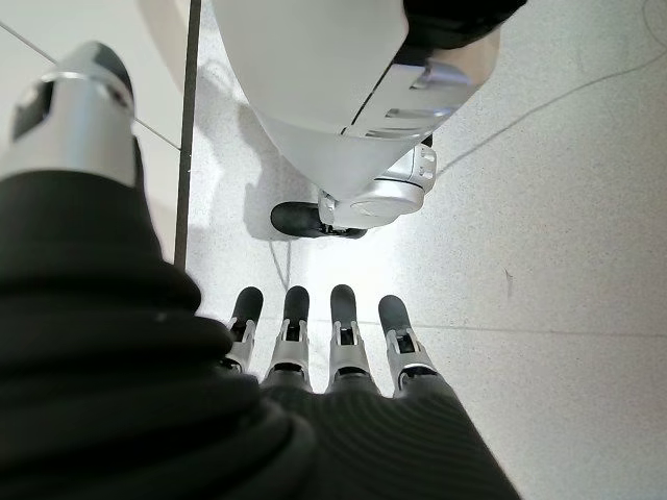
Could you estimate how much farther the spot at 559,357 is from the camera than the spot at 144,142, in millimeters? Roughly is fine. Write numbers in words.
One hundred seventy-four millimetres

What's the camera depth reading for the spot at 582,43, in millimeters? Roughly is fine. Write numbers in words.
Five hundred seventy-five millimetres

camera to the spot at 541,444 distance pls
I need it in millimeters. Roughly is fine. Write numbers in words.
Five hundred seventy-one millimetres

